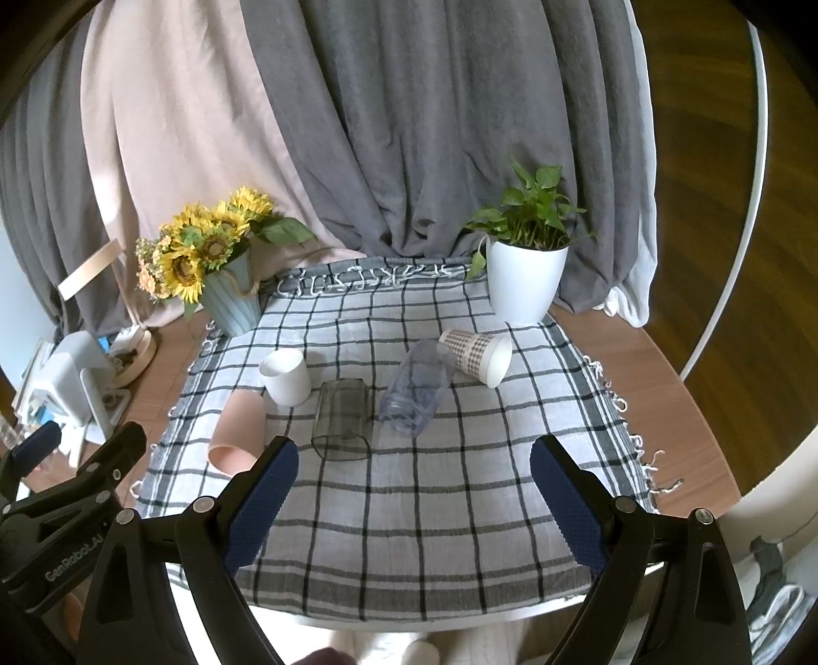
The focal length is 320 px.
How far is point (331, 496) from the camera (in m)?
0.329
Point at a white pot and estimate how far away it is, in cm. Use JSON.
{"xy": [524, 278], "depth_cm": 45.8}
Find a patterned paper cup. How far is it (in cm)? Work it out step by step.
Location: (484, 356)
Edge pixels: (472, 376), (477, 333)
Apparent size = sqrt((477 - 472)^2 + (376 - 333)^2) = 43 px
Actual size: about 5.9 cm
Depth = focal length * actual size / apparent size = 320 * 5.9 / 43 = 43.9 cm
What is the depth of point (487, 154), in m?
0.499
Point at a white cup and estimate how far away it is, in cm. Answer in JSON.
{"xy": [282, 370], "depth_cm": 41.0}
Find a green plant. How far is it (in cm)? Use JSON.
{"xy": [532, 218], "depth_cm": 42.9}
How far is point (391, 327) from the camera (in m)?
0.547
